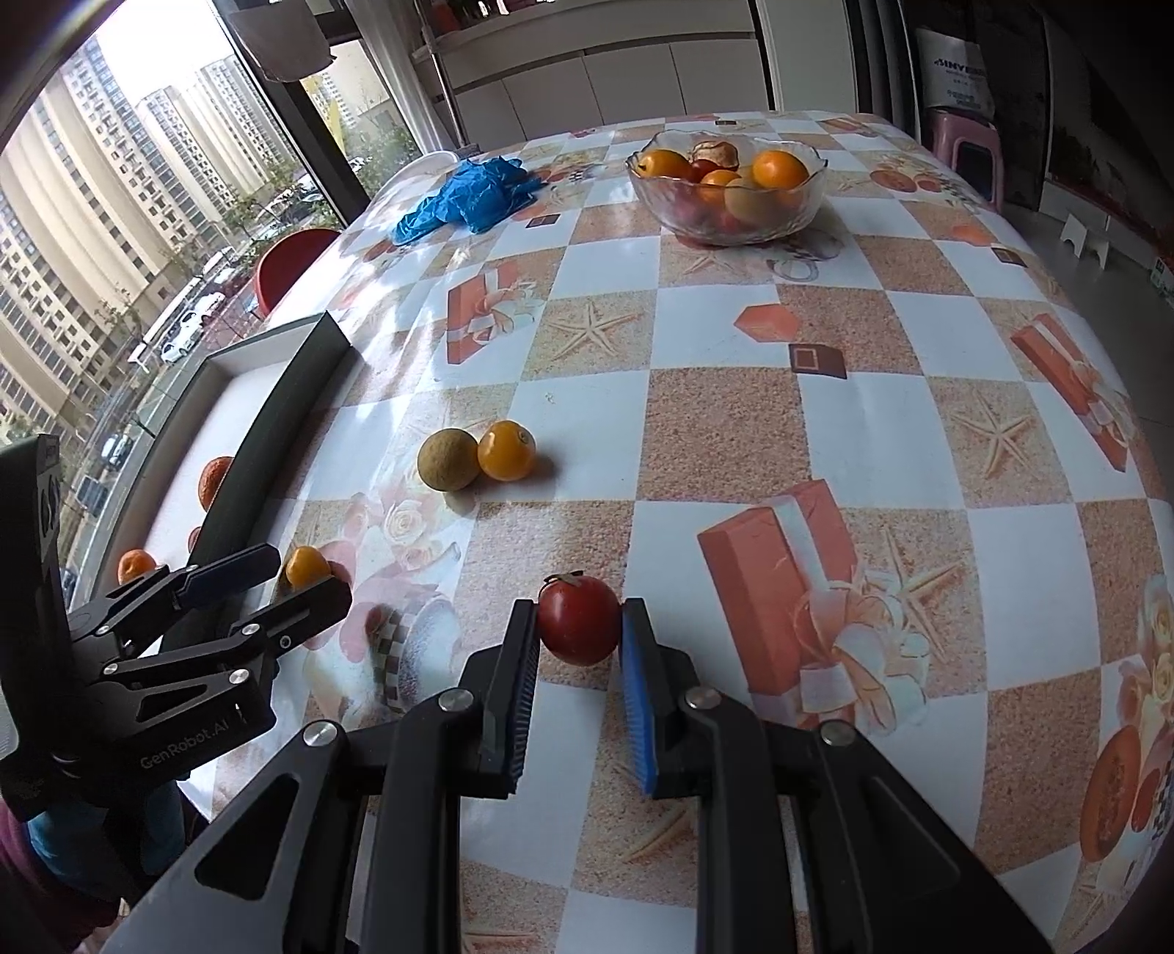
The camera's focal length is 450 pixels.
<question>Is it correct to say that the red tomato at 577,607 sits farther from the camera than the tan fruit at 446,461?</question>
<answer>no</answer>
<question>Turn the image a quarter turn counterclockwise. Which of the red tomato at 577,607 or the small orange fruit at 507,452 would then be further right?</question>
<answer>the red tomato</answer>
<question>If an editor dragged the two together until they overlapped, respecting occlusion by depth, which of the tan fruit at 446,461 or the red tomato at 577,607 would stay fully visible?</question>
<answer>the red tomato</answer>
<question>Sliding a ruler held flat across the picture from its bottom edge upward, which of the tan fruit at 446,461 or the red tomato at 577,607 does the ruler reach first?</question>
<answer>the red tomato</answer>
